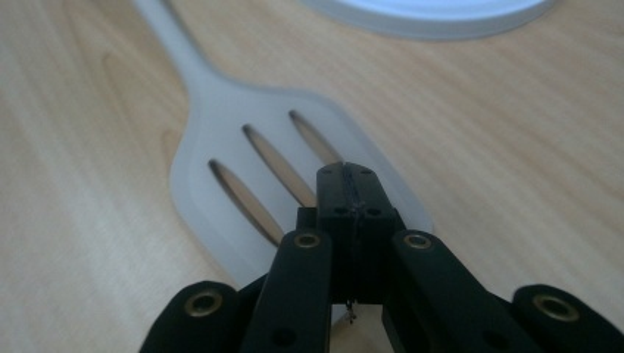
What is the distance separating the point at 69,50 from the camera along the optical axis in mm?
158

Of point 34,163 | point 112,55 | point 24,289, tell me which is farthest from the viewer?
point 112,55

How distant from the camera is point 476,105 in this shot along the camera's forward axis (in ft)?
0.49

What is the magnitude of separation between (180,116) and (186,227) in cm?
5.2

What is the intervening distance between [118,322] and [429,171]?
0.13 meters

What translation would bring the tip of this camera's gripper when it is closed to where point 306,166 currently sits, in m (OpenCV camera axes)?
(-0.011, -0.010, 0.022)

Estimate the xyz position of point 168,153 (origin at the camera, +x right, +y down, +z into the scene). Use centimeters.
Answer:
(-6.0, -0.9, 13.5)

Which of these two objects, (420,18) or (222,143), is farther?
(420,18)

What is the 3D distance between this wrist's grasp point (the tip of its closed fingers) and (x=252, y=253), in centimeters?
3.8

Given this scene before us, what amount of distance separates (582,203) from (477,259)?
5.4 centimetres

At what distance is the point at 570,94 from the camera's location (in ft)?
0.51

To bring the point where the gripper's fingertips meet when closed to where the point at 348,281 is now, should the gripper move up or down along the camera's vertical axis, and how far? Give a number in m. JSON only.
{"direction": "down", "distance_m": 0.020}

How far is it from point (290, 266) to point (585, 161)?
0.480ft

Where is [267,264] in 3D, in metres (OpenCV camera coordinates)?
(-0.016, 0.032, 0.117)

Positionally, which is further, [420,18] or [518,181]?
[420,18]

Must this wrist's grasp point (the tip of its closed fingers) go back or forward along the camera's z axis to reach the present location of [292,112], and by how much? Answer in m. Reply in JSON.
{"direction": "forward", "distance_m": 0.033}

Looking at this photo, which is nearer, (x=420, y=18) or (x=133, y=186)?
(x=133, y=186)

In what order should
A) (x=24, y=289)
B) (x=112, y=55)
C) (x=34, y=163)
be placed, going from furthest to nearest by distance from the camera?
(x=112, y=55) > (x=34, y=163) > (x=24, y=289)

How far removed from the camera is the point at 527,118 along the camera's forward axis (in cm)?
14.7

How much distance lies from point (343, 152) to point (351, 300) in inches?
2.81

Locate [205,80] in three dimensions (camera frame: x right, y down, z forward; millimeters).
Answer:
(-51, -46, 152)

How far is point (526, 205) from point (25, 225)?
19.5cm

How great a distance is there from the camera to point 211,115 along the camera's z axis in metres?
0.14

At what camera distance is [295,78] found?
15.4 centimetres

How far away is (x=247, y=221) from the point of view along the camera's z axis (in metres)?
0.12

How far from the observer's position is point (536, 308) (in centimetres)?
5.4

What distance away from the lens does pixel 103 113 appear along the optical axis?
142 mm
